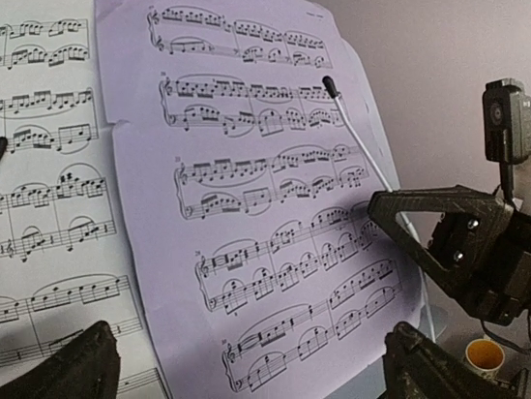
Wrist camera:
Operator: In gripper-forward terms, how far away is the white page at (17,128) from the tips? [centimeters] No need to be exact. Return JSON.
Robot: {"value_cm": 6}
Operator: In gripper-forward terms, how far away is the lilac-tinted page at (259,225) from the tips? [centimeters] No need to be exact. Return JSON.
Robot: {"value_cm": 9}
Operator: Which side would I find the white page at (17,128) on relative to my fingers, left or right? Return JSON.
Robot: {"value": "left"}
